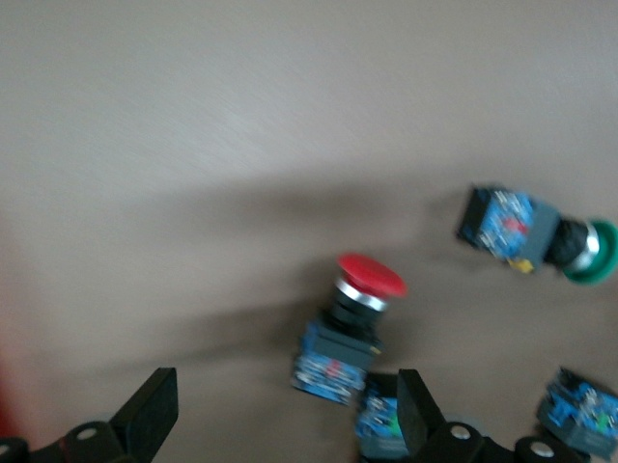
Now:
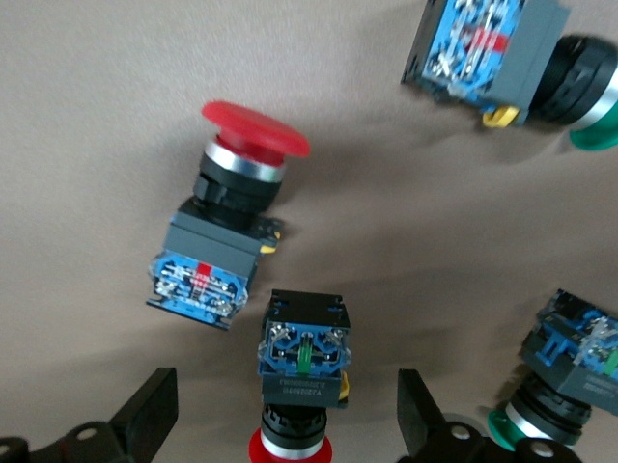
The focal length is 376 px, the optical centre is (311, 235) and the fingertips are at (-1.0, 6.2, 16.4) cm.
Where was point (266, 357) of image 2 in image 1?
[370, 423]
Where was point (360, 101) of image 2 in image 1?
[426, 246]
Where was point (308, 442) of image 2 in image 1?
out of view
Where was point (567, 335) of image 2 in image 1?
[569, 402]
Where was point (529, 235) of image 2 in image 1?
[538, 331]
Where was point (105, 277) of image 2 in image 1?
[254, 364]
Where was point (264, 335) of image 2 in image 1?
[365, 406]
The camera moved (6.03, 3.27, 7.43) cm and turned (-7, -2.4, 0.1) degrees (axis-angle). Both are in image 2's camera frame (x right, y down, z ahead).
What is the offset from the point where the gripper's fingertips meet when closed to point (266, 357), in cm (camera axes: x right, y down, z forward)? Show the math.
Same point in image 1: (370, 423)
Lens distortion: small
Corrected for the turn = (370, 423) rotated by (7, 2.4, -0.1) degrees = (383, 370)
Shift in x = 383 - 266 = 117 px
Pixels from centre = 383 - 311 = 72 px
Depth = (focal length × move right - pixels from centre × move ahead) / shift = (376 × 6.03 - 72 × 7.43) / 117 = (2267.28 - 534.96) / 117 = 1732.32 / 117 = 14.8 cm
Right of the camera = (x - centre x) × depth / focal length = (266 - 311) × 14.8 / 376 = -1.8 cm
Down from the camera = (y - centre y) × depth / focal length = (357 - 235) × 14.8 / 376 = 4.8 cm
From the fingertips = (right, down, depth) - fingertips = (-1.8, 4.8, 14.8) - (-1.0, 6.2, 16.4) = (-0.8, -1.4, -1.6) cm
Is that point where the fingertips would close? maybe
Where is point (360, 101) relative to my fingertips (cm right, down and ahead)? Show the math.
Same point in image 1: (426, 246)
Lens distortion: small
Corrected for the turn = (426, 246) rotated by (7, 2.4, -0.1) degrees = (444, 200)
Shift in y = 200 - 101 = 99 px
Pixels from centre = 200 - 235 = -35 px
Depth = (focal length × move down - pixels from centre × move ahead) / shift = (376 × 3.27 - (-35) × 7.43) / 99 = (1229.52 - (-260.05)) / 99 = 1489.57 / 99 = 15.0 cm
Right of the camera = (x - centre x) × depth / focal length = (360 - 311) × 15.0 / 376 = 2.0 cm
Down from the camera = (y - centre y) × depth / focal length = (101 - 235) × 15.0 / 376 = -5.3 cm
From the fingertips = (right, down, depth) - fingertips = (2.0, -5.3, 15.0) - (-1.0, 6.2, 16.4) = (3.0, -11.5, -1.4) cm
Is that point where the fingertips would close? no
